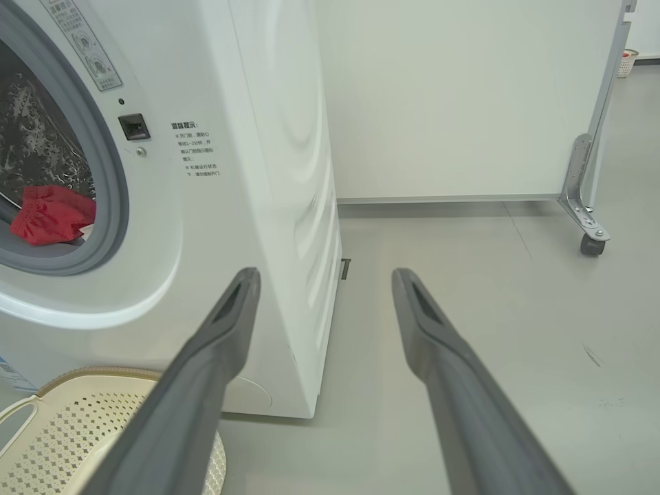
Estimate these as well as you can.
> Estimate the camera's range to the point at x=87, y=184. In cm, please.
44.0
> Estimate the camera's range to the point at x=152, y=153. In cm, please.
29.1
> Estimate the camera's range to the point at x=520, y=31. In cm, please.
75.8
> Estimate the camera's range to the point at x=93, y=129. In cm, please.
28.6
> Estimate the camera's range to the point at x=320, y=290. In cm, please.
57.8
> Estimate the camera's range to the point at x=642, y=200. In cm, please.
98.4
